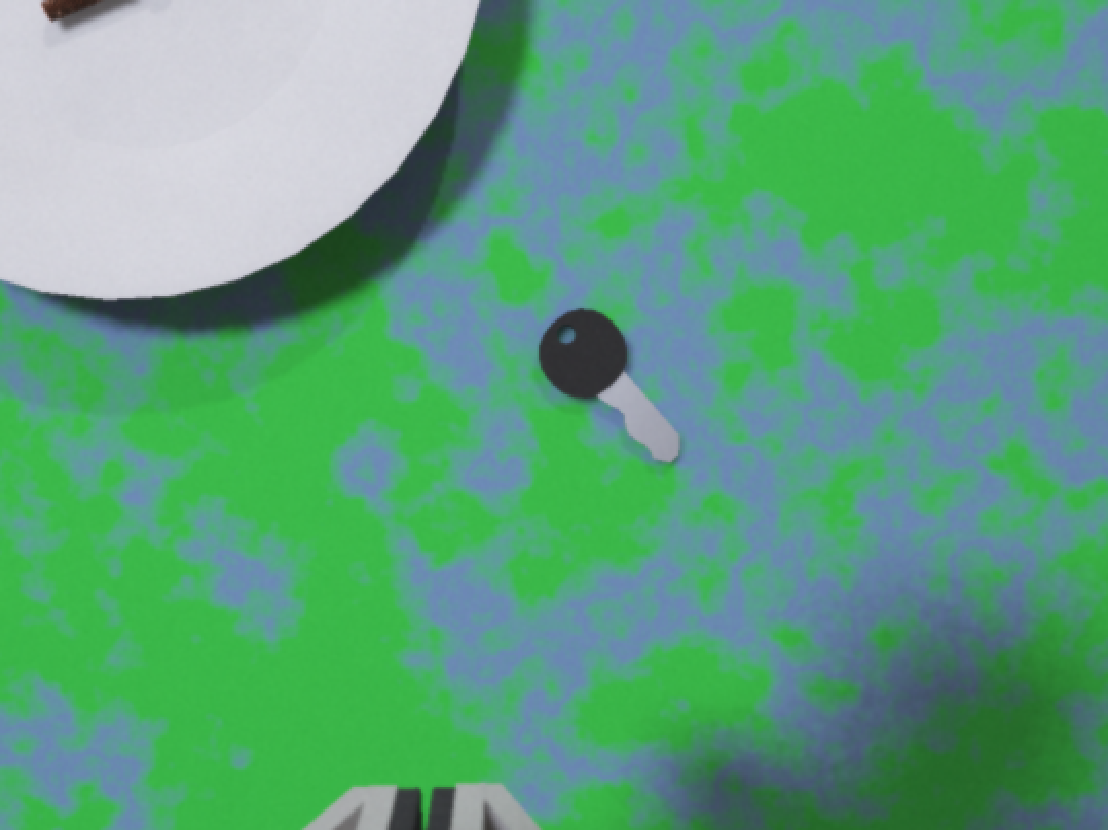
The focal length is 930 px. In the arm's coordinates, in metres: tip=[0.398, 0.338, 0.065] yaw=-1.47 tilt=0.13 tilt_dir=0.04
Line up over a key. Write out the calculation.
Key: pixel (603, 376)
Spot straight below the gripper: (473, 578)
Error right in the picture ≈ 0.029 m
Error up in the picture ≈ 0.043 m
Picture right, in the arm's axes = (cos(yaw), sin(yaw)) = (cos(-1.47), sin(-1.47)) = (0.101, -0.995)
Picture up, in the arm's axes = (-sin(yaw), cos(yaw)) = (0.995, 0.101)
Move = error right * picture right + error up * picture up = 0.029 * (0.101, -0.995) + 0.043 * (0.995, 0.101) = (0.046, -0.025) m
Goal = tip + move = (0.398, 0.338) + (0.046, -0.025) = (0.444, 0.313) m
Distance to move = sqrt(0.046^2 + (-0.025)^2) = 0.052 m
Lined up to begin with (within 0.02 m)? 0.052 >= 0.02, so no
